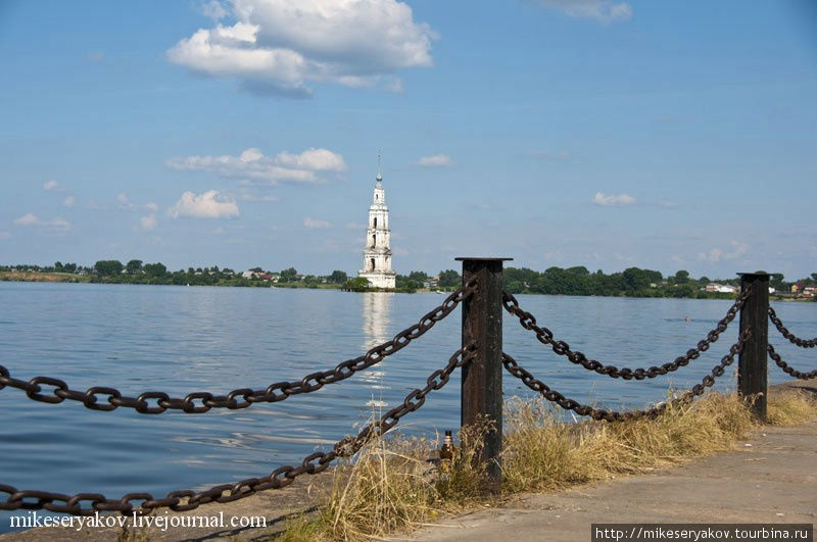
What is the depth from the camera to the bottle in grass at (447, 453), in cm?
589.1
